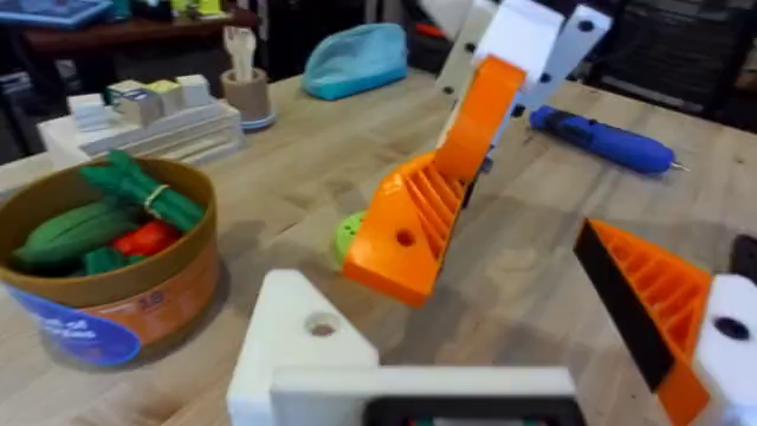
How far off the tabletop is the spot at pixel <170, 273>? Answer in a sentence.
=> It's 80 mm up.
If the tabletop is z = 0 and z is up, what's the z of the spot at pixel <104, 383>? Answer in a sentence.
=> It's 0 mm up.
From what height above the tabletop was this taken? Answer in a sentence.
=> It's 286 mm up.
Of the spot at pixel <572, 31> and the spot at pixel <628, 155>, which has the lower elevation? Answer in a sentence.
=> It's the spot at pixel <628, 155>.
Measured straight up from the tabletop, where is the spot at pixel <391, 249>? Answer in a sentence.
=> Its height is 169 mm.
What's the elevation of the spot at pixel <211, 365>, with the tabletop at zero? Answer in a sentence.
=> Its height is 0 mm.
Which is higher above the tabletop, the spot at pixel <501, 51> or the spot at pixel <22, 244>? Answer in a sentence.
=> It's the spot at pixel <501, 51>.
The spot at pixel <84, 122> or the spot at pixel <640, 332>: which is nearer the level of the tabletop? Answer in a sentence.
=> It's the spot at pixel <84, 122>.
